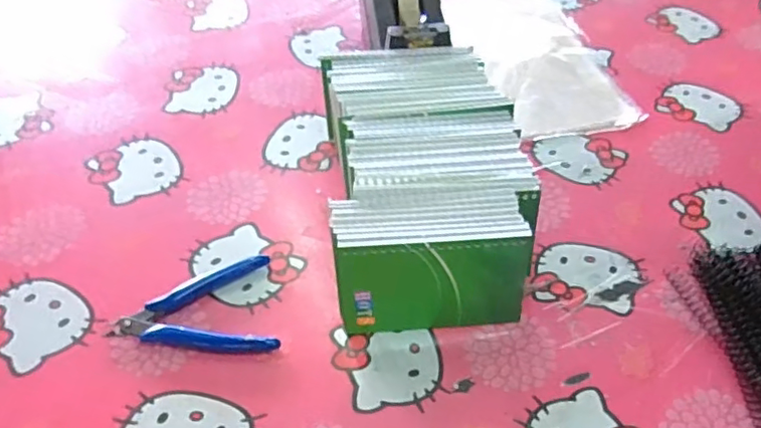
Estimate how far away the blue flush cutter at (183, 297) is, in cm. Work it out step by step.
Edges: (113, 334), (269, 258)
Actual size across the view ≈ 13.0 cm
Size in pixels = √((269 - 113)² + (334 - 258)²) = 174 px
Focal length ≈ 600 px
Distance from the camera = focal length · actual size / size in pixels = 600 · 13.0 / 174 = 44.8 cm
